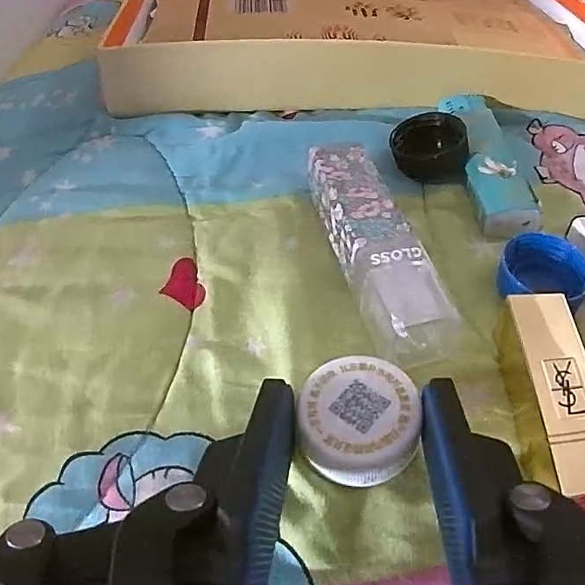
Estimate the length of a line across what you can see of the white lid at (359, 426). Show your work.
Actual span ≈ 3.0 cm
Endpoints: (359, 356), (359, 486)
Span in pixels = 486 − 356 = 130 px
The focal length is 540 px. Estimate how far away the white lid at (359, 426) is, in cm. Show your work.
Depth = focal length × actual span / span in pixels = 540 × 3.0 / 130 = 12.5 cm
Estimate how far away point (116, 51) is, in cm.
19.0
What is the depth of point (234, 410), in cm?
12.5
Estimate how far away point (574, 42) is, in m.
0.339
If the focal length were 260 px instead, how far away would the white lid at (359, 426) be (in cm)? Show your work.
Depth = focal length × actual span / span in pixels = 260 × 3.0 / 130 = 6.0 cm
